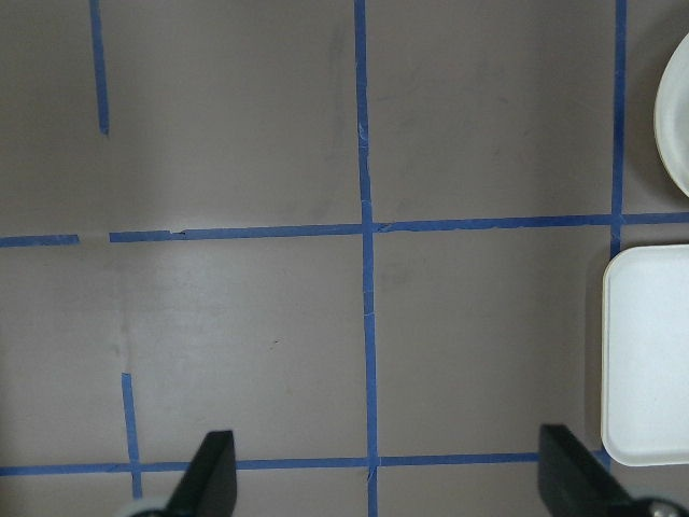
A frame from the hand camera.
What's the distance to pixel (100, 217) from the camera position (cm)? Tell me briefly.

Depth: 48.1 cm.

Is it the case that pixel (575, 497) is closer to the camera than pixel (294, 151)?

yes

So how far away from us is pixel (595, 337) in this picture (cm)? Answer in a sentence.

It's 49.3 cm away.

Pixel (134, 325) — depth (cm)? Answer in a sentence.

The depth is 49.6 cm.

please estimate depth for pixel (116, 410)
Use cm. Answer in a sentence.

Pixel (116, 410) sits about 50.8 cm away.

